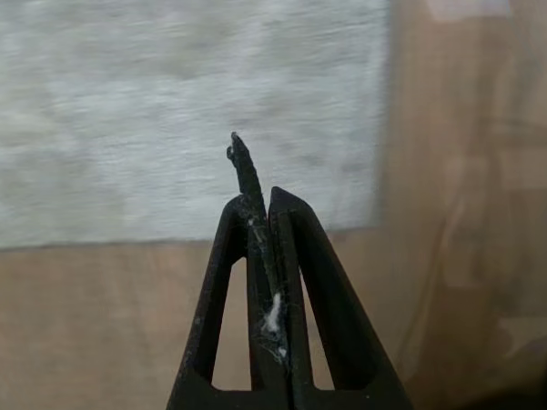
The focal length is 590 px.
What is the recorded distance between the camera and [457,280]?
0.53 m

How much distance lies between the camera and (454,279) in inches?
20.87

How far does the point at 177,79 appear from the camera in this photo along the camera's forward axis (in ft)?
1.43

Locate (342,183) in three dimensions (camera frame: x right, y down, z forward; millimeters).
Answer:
(52, -17, 472)

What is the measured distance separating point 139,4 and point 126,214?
160 millimetres

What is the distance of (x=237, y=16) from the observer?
423 mm

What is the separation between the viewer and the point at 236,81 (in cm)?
43.8

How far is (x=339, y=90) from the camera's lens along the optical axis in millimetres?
445

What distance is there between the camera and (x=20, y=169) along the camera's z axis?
0.45 m

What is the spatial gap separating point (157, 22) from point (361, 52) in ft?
0.48

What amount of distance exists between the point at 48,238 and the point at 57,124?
98 millimetres

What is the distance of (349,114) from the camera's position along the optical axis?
0.45 m

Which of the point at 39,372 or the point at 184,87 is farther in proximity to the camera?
the point at 39,372

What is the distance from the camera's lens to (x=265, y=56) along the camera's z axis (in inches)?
17.06

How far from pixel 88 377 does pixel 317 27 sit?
0.37m

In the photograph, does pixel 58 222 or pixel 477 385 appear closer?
pixel 58 222

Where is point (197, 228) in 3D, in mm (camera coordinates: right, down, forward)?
(-62, 19, 475)

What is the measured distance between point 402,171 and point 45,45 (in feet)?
0.95

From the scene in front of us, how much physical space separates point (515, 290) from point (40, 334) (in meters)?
0.43

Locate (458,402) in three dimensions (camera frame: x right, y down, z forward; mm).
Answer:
(177, 191, 581)

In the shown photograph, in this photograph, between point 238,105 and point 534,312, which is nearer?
point 238,105
